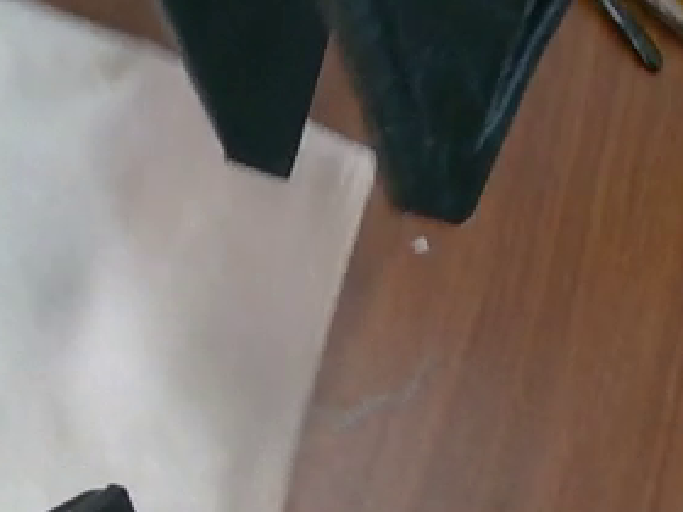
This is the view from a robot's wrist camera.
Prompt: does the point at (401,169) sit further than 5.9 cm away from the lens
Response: Yes.

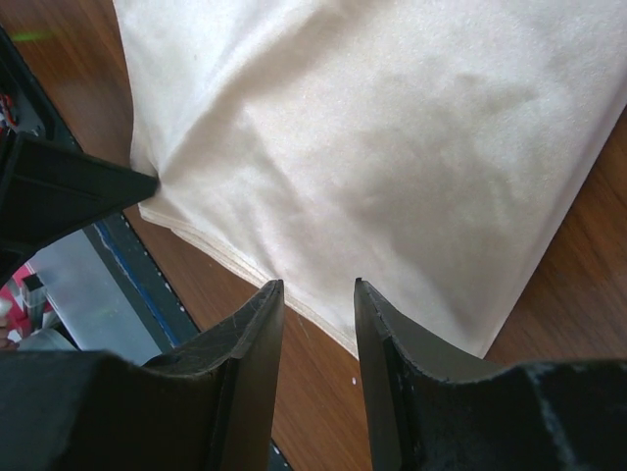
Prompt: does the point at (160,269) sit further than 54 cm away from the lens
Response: No.

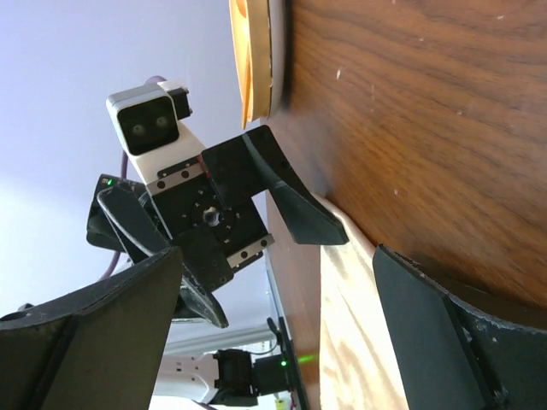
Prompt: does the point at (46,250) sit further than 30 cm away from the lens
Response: Yes.

